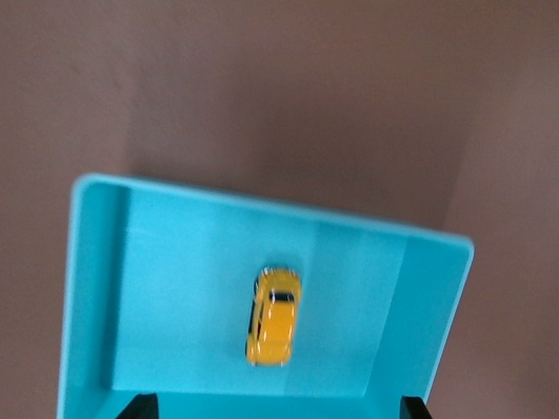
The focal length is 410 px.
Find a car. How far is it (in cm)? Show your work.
Position in the image: (274, 316)
Endpoints: (266, 365), (282, 268)
Span in the image = √((282 − 266)² + (365 − 268)²) = 98 px
Physical span ≈ 10.1 cm
Distance from the camera = focal length × physical span ÷ span in the image = 410 × 10.1 ÷ 98 = 42.3 cm
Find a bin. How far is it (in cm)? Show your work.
Position in the image: (90, 308)
Endpoints: (64, 312), (435, 373)
Span in the image = √((435 − 64)² + (373 − 312)²) = 376 px
Physical span ≈ 31.8 cm
Distance from the camera = focal length × physical span ÷ span in the image = 410 × 31.8 ÷ 376 = 34.7 cm
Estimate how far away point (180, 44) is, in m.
0.336
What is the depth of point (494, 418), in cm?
56.1
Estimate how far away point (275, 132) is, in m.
0.375
